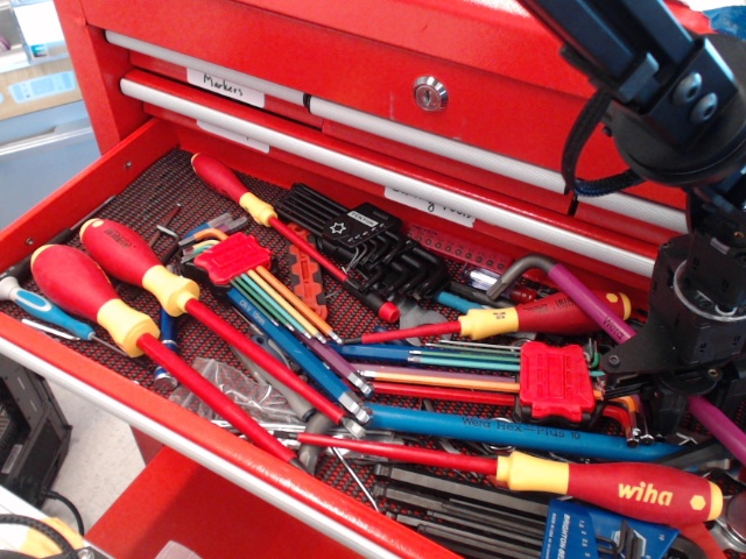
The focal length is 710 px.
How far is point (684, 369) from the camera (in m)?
0.35
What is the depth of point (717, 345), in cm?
33.7
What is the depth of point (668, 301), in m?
0.35
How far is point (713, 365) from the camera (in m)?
0.35
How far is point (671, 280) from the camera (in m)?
0.34
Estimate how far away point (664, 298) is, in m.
0.35
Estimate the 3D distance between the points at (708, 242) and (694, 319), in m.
0.04
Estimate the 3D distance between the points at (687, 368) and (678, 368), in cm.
0.4
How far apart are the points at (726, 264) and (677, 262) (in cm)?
4.0
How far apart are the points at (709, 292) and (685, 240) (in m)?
0.04
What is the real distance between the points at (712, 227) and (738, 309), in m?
0.04
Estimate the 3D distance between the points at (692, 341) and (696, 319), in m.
0.01
